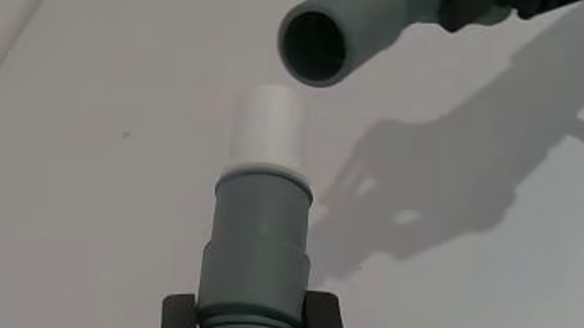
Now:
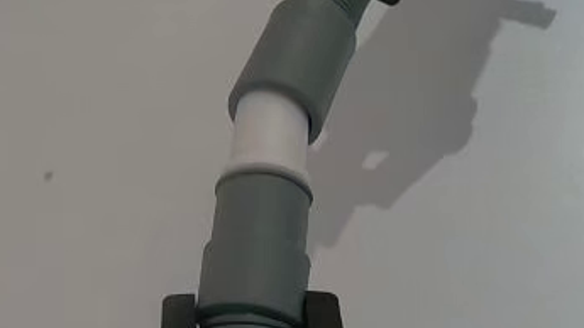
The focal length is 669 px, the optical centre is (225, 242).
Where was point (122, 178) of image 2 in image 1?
[197, 172]
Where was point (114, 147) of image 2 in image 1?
[201, 147]
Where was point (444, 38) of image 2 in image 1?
[508, 136]
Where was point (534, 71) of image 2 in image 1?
[578, 185]
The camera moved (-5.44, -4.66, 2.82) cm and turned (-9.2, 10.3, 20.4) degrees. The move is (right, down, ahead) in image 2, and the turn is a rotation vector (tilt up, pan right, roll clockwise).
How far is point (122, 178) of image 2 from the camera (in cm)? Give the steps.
In image 1: (197, 172)
Lens distortion: small
With the camera's turn undone = (197, 172) rotated by (9.2, -10.3, -20.4) degrees = (30, 96)
Disparity in x = 30 - 122 = -92 px
Pixels from centre = 30 - 225 = -195 px
Depth = (focal length * move right - pixels from centre * move ahead) / disparity = (669 * (-5.44) - (-195) * 2.82) / (-92) = (-3639.36 - (-549.9)) / (-92) = -3089.46 / (-92) = 33.6 cm
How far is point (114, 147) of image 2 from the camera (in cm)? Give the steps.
In image 1: (201, 147)
Lens distortion: small
With the camera's turn undone = (201, 147) rotated by (9.2, -10.3, -20.4) degrees = (24, 69)
Disparity in x = 24 - 114 = -90 px
Pixels from centre = 24 - 225 = -201 px
Depth = (focal length * move right - pixels from centre * move ahead) / disparity = (669 * (-5.44) - (-201) * 2.82) / (-90) = (-3639.36 - (-566.82)) / (-90) = -3072.54 / (-90) = 34.1 cm
